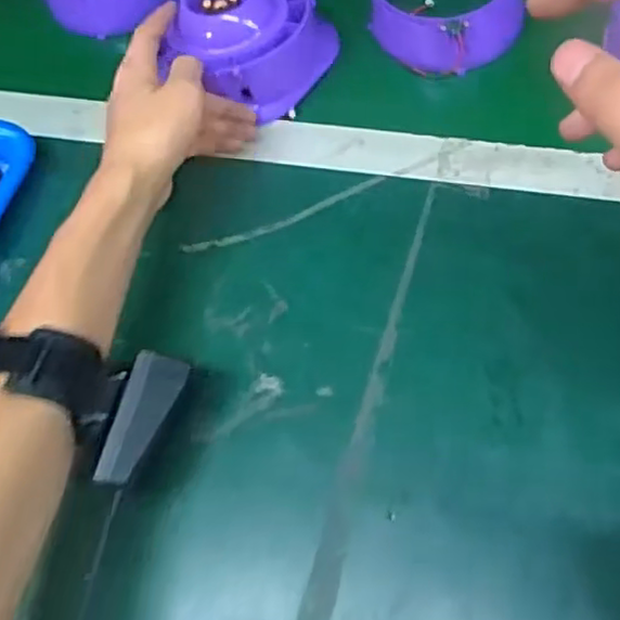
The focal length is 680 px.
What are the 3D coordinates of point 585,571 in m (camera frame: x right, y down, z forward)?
(0.142, 0.131, 0.356)

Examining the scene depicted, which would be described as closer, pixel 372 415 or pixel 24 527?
pixel 24 527

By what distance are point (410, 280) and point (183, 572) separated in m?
0.196

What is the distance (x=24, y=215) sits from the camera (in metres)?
0.554

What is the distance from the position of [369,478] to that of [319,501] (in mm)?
29

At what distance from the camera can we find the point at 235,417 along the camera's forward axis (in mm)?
437

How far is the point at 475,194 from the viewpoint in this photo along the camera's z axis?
17.91 inches

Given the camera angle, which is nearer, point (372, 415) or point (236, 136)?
point (372, 415)

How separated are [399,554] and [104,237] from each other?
0.772 ft

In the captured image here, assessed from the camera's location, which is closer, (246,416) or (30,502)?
(30,502)

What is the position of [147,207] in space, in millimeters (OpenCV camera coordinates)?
(-93, -67, 444)

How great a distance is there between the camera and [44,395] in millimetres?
383

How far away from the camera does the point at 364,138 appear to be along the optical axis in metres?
0.496

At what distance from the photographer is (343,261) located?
466mm

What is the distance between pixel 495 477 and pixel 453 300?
0.107 metres

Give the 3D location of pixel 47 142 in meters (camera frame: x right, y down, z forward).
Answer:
(-0.194, -0.134, 0.567)

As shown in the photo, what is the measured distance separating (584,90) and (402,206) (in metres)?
0.288

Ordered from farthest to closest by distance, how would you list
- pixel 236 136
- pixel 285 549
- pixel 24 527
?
pixel 236 136
pixel 285 549
pixel 24 527

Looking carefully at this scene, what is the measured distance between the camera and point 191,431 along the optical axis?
0.437 meters

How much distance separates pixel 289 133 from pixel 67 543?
27.9 cm

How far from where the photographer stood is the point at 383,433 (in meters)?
0.409

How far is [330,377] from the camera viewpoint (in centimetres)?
43.4

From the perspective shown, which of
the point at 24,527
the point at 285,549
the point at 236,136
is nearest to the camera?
the point at 24,527
